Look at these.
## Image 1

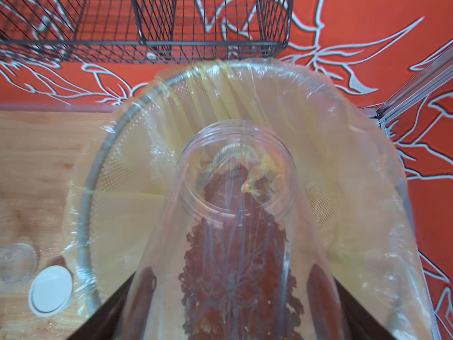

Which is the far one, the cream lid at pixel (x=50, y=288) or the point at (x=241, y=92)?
Measured from the camera, the farther of the cream lid at pixel (x=50, y=288) and the point at (x=241, y=92) is the cream lid at pixel (x=50, y=288).

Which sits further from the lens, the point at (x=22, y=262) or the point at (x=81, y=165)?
Measured from the camera, the farther of the point at (x=81, y=165) and the point at (x=22, y=262) is the point at (x=22, y=262).

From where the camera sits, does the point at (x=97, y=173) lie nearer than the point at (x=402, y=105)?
Yep.

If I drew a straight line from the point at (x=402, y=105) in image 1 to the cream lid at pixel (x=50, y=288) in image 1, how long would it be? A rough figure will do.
The distance of the point at (x=402, y=105) in image 1 from the cream lid at pixel (x=50, y=288) in image 1 is about 851 millimeters.

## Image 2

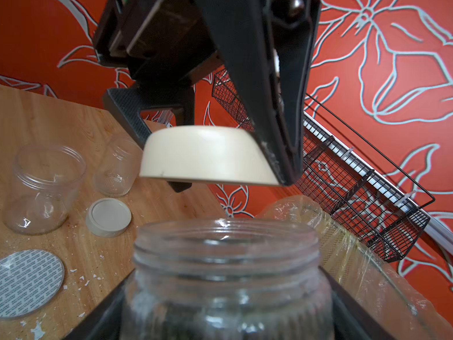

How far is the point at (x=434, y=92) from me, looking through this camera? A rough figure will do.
The distance from the camera to the point at (x=434, y=92) is 412 millimeters.

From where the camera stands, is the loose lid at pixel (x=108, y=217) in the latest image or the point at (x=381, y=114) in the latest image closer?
Looking at the loose lid at pixel (x=108, y=217) in the latest image and the point at (x=381, y=114) in the latest image, the camera sits closer to the loose lid at pixel (x=108, y=217) in the latest image.

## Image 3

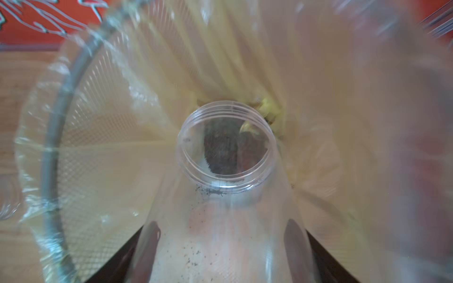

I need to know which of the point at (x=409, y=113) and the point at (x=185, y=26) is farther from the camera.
Of the two, the point at (x=409, y=113) and the point at (x=185, y=26), the farther is the point at (x=185, y=26).

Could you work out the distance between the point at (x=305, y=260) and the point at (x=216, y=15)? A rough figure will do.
A straight line from the point at (x=305, y=260) to the point at (x=216, y=15) would be 160 millimeters long.

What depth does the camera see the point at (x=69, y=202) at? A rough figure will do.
The depth at the point at (x=69, y=202) is 113 millimeters.

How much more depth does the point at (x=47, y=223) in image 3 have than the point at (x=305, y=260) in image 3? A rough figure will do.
The distance from the camera to the point at (x=47, y=223) in image 3 exceeds that to the point at (x=305, y=260) in image 3 by 29 millimeters.

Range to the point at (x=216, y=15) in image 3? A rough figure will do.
The point at (x=216, y=15) in image 3 is at a depth of 126 millimeters.

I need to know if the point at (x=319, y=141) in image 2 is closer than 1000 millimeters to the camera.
Yep.

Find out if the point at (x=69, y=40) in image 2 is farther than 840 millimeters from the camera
Nope.

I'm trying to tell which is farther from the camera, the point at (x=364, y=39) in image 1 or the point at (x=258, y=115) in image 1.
Of the point at (x=364, y=39) in image 1 and the point at (x=258, y=115) in image 1, the one farther from the camera is the point at (x=364, y=39) in image 1.

